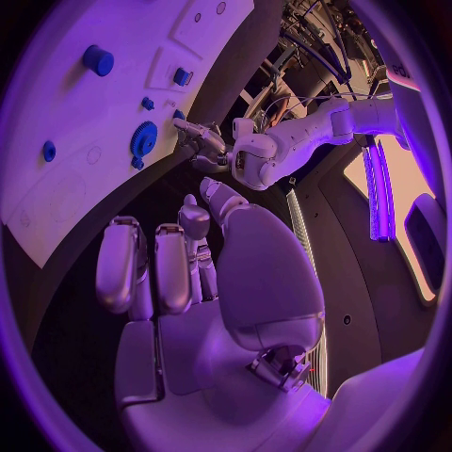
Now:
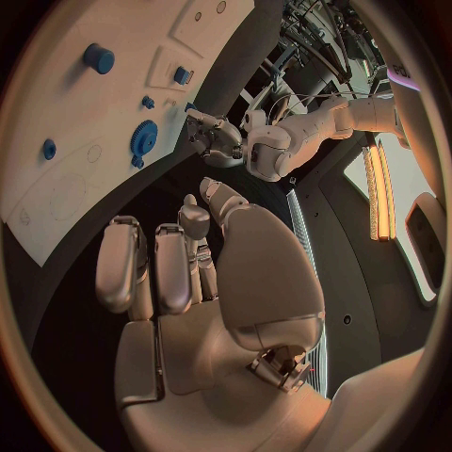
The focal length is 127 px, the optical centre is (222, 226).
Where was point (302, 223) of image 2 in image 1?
[302, 224]
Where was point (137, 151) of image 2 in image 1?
[136, 152]
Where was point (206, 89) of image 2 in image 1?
[206, 90]
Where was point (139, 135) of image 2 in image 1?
[139, 136]
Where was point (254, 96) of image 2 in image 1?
[254, 97]
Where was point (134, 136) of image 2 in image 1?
[134, 137]
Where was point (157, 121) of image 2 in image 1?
[157, 123]
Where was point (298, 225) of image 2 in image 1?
[298, 226]
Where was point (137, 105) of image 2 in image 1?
[137, 107]
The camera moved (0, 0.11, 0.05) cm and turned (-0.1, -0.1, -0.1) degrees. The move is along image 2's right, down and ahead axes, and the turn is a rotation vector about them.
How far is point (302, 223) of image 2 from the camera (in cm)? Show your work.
Match in image 1: (302, 224)
Lens distortion: too large to triangulate
Depth by eye: about 204.4 cm
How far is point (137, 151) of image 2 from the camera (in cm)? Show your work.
Match in image 1: (136, 152)
Lens distortion: too large to triangulate
Depth by eye: about 18.6 cm
